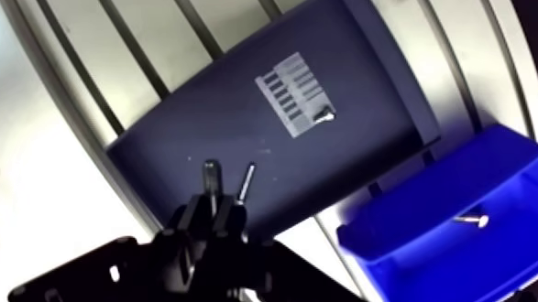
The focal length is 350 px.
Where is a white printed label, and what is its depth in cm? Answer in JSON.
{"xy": [292, 88], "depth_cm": 23.8}
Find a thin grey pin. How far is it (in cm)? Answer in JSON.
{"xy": [245, 182], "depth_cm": 26.1}
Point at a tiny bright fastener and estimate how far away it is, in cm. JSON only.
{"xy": [324, 115], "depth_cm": 23.7}
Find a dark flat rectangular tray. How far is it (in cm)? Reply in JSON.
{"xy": [366, 92], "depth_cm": 23.7}
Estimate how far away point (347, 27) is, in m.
0.22
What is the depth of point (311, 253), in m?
0.29
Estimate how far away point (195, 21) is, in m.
0.23
